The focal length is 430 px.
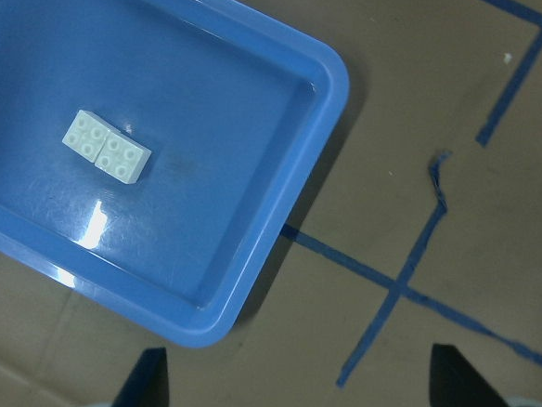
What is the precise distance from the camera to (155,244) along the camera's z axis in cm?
37.9

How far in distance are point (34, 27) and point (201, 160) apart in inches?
7.39

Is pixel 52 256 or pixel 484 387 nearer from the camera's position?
pixel 484 387

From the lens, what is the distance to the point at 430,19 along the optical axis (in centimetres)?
34.1

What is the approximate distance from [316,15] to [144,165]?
190 millimetres

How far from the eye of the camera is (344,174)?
0.358m

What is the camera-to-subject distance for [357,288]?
366mm

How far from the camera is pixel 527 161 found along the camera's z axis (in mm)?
344

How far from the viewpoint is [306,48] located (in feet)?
1.043

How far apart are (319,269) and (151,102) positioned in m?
0.202

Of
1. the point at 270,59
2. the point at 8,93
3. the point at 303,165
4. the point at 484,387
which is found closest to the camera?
the point at 484,387

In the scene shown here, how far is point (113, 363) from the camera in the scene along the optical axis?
39.4 cm

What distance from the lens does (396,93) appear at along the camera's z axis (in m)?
0.348

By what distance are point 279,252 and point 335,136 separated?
0.355 feet

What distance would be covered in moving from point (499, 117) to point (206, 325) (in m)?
0.288

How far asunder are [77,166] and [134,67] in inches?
3.97

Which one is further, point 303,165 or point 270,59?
point 270,59

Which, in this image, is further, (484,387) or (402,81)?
(402,81)

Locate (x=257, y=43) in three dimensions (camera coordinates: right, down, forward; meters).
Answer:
(-0.011, -0.126, 0.340)

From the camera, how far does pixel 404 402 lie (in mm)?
372

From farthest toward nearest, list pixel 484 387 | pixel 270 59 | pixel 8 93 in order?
pixel 8 93, pixel 270 59, pixel 484 387

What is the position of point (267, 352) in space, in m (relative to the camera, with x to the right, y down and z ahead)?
(-0.003, 0.130, 0.379)

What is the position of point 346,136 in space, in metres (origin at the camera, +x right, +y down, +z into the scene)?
(0.062, -0.055, 0.355)
